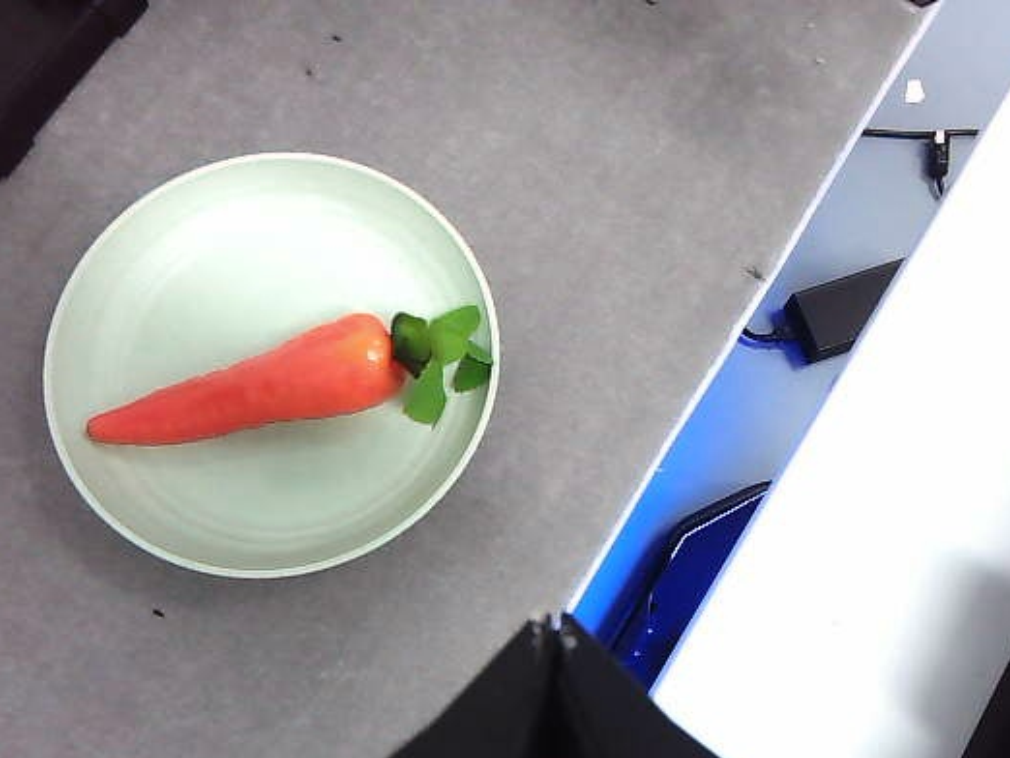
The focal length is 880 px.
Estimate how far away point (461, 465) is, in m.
0.388
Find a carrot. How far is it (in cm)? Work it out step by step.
Position in the image: (337, 368)
Opposite edges: (130, 444), (392, 349)
Size in the image = sqrt((392 - 130)^2 + (444 - 349)^2) = 279 px
Actual size ≈ 12.6 cm
Depth = focal length * actual size / size in the image = 880 * 12.6 / 279 = 39.7 cm
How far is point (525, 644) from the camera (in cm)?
11.7
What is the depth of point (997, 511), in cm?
40.2
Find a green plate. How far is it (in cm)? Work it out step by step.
Position in the image: (252, 250)
Opposite edges: (230, 162), (311, 569)
Size in the image = sqrt((311 - 230)^2 + (569 - 162)^2) = 415 px
Actual size ≈ 20.0 cm
Depth = focal length * actual size / size in the image = 880 * 20.0 / 415 = 42.4 cm
